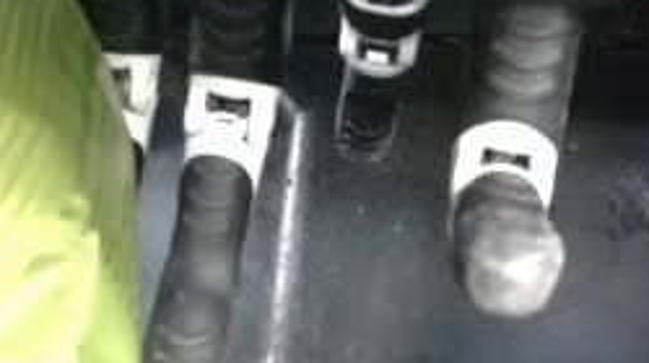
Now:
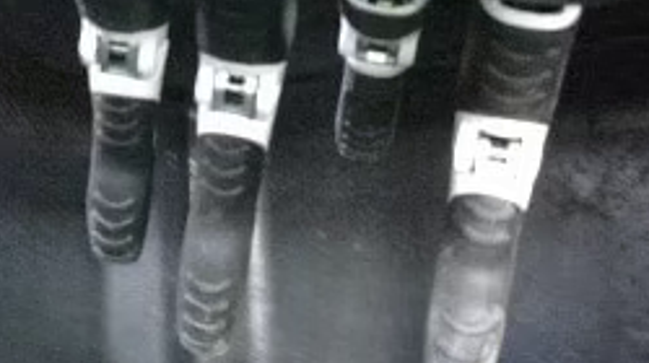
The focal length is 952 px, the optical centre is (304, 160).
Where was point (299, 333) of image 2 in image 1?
[322, 310]
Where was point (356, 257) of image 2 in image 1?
[396, 240]
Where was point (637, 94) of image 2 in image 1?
out of view
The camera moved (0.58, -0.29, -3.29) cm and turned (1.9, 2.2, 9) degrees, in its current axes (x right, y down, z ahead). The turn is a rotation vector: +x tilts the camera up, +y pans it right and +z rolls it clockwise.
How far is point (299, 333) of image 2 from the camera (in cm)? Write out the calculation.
In image 1: (322, 310)
Lens distortion: small
Corrected for the turn = (322, 310) rotated by (-1.9, -2.2, -9) degrees = (311, 341)
Parallax in x = 311 − 299 = 12 px
Pixels from centre = 311 − 304 = 7 px
Depth = (focal length × move right − pixels from centre × move ahead) ÷ parallax = (952 × 0.58 − 7 × (-3.29)) ÷ 12 = (552.16 − (-23.03)) ÷ 12 = 575.19 ÷ 12 = 47.9 cm
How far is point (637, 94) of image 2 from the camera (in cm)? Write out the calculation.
In image 1: out of view, so can't triangulate
Depth ≈ 41.0 cm
